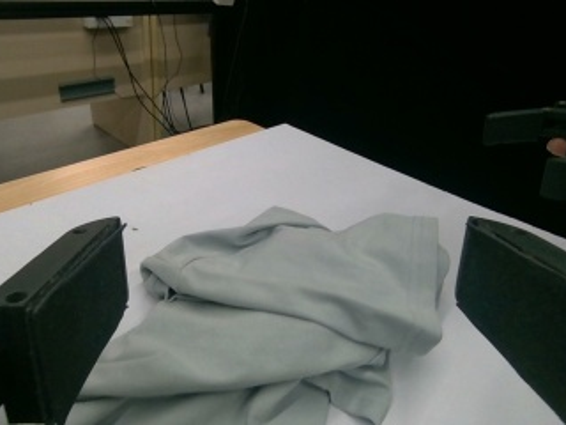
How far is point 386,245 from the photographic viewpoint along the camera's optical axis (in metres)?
0.292

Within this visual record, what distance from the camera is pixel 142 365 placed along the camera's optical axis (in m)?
0.209

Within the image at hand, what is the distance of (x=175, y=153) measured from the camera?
550mm

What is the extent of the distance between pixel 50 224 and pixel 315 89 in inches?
33.92

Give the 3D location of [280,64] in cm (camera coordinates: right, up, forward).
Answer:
(-1.0, 43.4, 113.1)

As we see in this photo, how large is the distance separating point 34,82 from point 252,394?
140.0 centimetres

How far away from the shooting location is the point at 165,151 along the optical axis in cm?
55.0

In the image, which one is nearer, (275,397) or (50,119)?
(275,397)

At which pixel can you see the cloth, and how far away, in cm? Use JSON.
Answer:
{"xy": [290, 300], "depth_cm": 24.8}

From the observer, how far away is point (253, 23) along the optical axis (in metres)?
1.153

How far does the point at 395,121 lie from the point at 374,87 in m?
0.098

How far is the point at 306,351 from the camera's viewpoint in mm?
226

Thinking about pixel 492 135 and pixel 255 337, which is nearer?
pixel 255 337

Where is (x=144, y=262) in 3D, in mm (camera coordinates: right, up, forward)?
(-106, -38, 284)

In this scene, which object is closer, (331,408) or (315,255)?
(331,408)

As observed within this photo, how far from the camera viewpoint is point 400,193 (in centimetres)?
48.5

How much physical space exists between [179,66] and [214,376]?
1.558 m

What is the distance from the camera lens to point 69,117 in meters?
2.033
